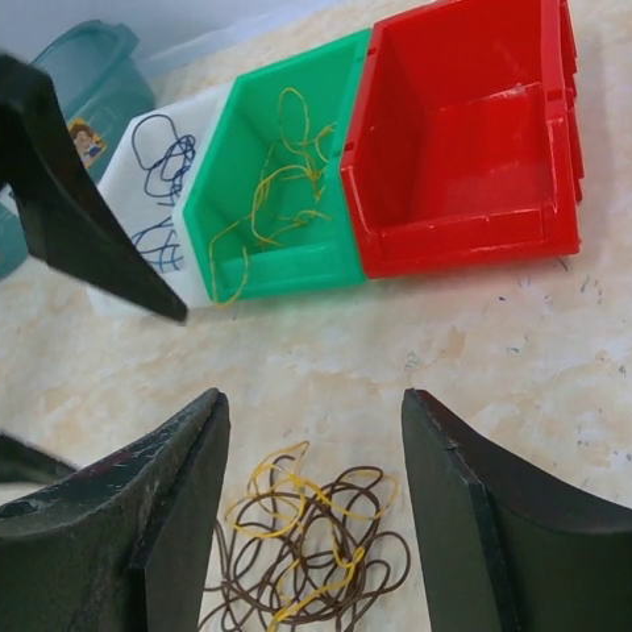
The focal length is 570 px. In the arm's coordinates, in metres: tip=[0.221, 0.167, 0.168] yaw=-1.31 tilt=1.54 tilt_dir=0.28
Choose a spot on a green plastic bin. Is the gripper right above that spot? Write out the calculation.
Green plastic bin: at (310, 263)
Spot straight below the gripper: (489, 552)
Gap right in the picture ≈ -0.070 m
Gap up in the picture ≈ 0.172 m
Picture right, in the arm's axes = (cos(yaw), sin(yaw)) = (cos(-1.31), sin(-1.31)) = (0.258, -0.966)
Picture up, in the arm's axes = (-sin(yaw), cos(yaw)) = (0.966, 0.258)
Move = gap right × picture right + gap up × picture up = -0.070 × (0.258, -0.966) + 0.172 × (0.966, 0.258) = (0.148, 0.112) m
New position = tip + move = (0.221, 0.167) + (0.148, 0.112) = (0.369, 0.279) m
Distance to move = √(0.148² + 0.112²) = 0.186 m
Lined up (within 0.02 m)? 0.186 ≥ 0.02, so no
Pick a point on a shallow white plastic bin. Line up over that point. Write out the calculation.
Shallow white plastic bin: at (148, 181)
Spot straight below the gripper: (489, 552)
Gap right in the picture ≈ -0.228 m
Gap up in the picture ≈ 0.329 m
Picture right, in the arm's axes = (cos(yaw), sin(yaw)) = (cos(-1.31), sin(-1.31)) = (0.258, -0.966)
Picture up, in the arm's axes = (-sin(yaw), cos(yaw)) = (0.966, 0.258)
Move = gap right × picture right + gap up × picture up = -0.228 × (0.258, -0.966) + 0.329 × (0.966, 0.258) = (0.259, 0.305) m
New position = tip + move = (0.221, 0.167) + (0.259, 0.305) = (0.480, 0.472) m
Distance to move = √(0.259² + 0.305²) = 0.400 m
Lined up to begin with (within 0.02 m)? 0.400 ≥ 0.02, so no
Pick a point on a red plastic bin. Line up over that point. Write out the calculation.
Red plastic bin: at (461, 167)
Spot straight below the gripper: (489, 552)
Gap right in the picture ≈ 0.028 m (measured parallel to the ground, though from here the point appears left of the landing spot)
Gap up in the picture ≈ 0.246 m
Picture right, in the arm's axes = (cos(yaw), sin(yaw)) = (cos(-1.31), sin(-1.31)) = (0.258, -0.966)
Picture up, in the arm's axes = (-sin(yaw), cos(yaw)) = (0.966, 0.258)
Move = gap right × picture right + gap up × picture up = 0.028 × (0.258, -0.966) + 0.246 × (0.966, 0.258) = (0.245, 0.036) m
New position = tip + move = (0.221, 0.167) + (0.245, 0.036) = (0.466, 0.203) m
Distance to move = √(0.245² + 0.036²) = 0.248 m
Lined up to begin with (within 0.02 m)? 0.248 ≥ 0.02, so no
